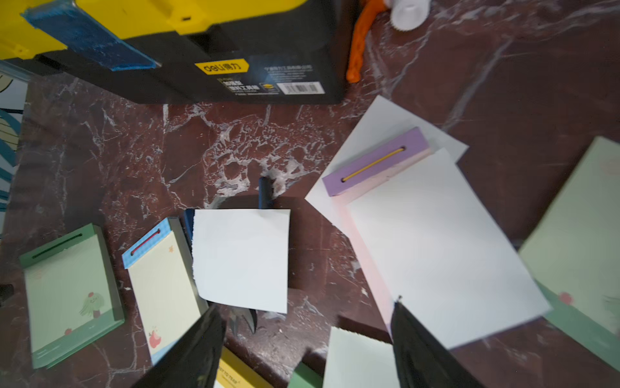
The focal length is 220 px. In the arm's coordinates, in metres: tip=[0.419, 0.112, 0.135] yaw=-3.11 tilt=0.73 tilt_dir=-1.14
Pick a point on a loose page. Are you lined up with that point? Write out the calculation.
Loose page: at (241, 258)
Where the gripper would land if lowered straight down: (348, 273)
Offset right in the picture ~ -0.109 m
Offset up in the picture ~ 0.010 m
Picture right, in the arm's axes = (cos(yaw), sin(yaw)) = (cos(-3.11), sin(-3.11)) = (-1.000, -0.032)
Picture up, in the arm's axes = (-sin(yaw), cos(yaw)) = (0.032, -1.000)
Move = offset right * picture right + offset up * picture up = -0.109 * (-1.000, -0.032) + 0.010 * (0.032, -1.000) = (0.109, -0.007) m
New position = tip + move = (0.419, 0.112) + (0.109, -0.007) = (0.528, 0.105) m
Distance to move = sqrt(0.109**2 + (-0.007)**2) = 0.109 m
Lined up (within 0.02 m)? 0.109 >= 0.02, so no
